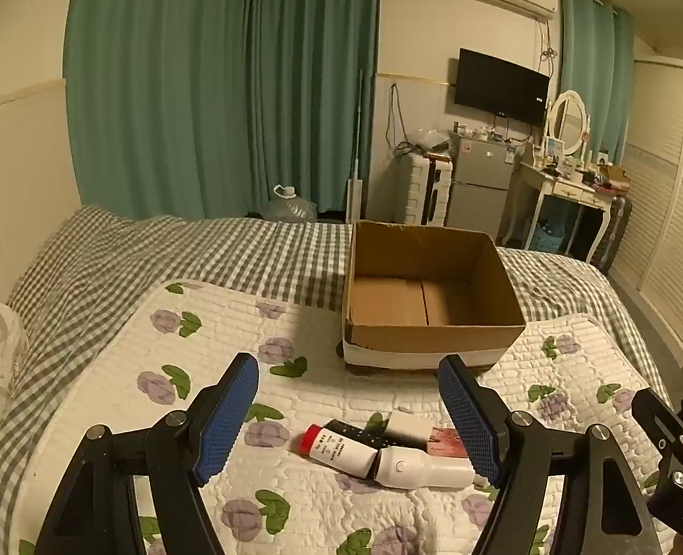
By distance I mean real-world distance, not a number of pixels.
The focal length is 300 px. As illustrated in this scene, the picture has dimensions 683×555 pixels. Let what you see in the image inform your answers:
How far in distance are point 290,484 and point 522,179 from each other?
7.465ft

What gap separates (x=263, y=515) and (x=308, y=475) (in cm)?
6.4

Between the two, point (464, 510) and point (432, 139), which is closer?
point (464, 510)

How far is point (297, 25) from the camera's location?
1579 millimetres

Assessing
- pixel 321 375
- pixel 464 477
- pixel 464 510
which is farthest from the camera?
pixel 321 375

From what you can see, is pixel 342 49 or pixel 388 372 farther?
pixel 342 49

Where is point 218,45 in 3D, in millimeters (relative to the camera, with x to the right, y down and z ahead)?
(-736, -1381, 1277)

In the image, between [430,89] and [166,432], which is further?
[430,89]

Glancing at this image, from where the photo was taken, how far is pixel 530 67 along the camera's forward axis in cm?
147.4

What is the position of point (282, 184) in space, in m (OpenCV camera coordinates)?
(-0.466, -0.735, 2.273)

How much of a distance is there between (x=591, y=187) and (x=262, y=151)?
247.6 centimetres

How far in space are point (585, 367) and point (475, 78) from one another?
203.1 cm

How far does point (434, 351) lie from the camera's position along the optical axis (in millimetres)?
330

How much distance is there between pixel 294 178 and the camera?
224.7cm

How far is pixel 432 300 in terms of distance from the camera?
1.548 feet

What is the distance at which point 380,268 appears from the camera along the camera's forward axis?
0.489 metres

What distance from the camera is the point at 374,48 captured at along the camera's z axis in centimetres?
163.8

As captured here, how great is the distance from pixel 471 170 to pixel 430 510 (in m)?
1.851

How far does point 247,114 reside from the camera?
1920mm

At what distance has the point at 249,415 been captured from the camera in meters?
0.311

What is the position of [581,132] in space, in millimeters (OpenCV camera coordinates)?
(1849, -1131, 1565)

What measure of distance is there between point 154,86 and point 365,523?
4.943 feet

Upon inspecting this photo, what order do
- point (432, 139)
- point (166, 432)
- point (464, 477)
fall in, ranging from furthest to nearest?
point (432, 139) → point (464, 477) → point (166, 432)
